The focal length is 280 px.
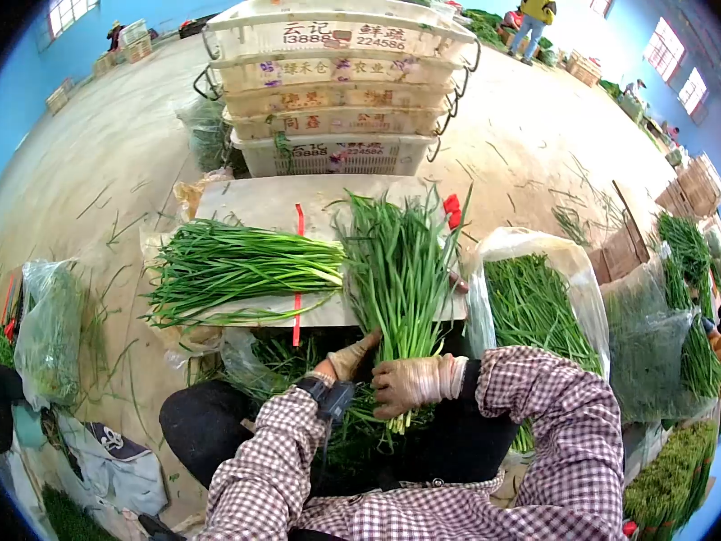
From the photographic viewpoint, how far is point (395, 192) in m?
0.721

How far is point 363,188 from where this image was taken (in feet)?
2.371

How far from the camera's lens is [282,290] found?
556 mm

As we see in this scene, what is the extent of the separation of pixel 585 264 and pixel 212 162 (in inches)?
55.48

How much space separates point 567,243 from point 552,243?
0.152ft

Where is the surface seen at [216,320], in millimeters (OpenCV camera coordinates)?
(-317, 108, 544)

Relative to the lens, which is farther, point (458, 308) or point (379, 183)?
point (379, 183)

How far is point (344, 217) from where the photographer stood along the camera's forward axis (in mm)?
668

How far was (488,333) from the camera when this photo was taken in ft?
1.836

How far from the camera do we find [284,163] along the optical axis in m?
0.835

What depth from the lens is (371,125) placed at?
0.739m

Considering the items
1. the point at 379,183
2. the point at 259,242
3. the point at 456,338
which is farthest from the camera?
the point at 379,183

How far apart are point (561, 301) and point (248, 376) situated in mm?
880

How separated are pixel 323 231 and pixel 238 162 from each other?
73.6 centimetres

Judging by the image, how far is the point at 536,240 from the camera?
0.627 meters

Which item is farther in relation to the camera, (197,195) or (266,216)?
(197,195)

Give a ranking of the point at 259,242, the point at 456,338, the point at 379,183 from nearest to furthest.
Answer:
1. the point at 259,242
2. the point at 456,338
3. the point at 379,183

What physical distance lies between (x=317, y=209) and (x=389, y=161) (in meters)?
0.373

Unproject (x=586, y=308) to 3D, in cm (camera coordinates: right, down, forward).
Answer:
(67.3, 11.1, 61.8)

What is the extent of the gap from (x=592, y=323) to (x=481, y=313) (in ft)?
1.352

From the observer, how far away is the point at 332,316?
559 mm

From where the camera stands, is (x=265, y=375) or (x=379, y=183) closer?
(x=265, y=375)

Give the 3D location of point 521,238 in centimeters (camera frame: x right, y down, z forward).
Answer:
(40.7, -8.4, 61.6)
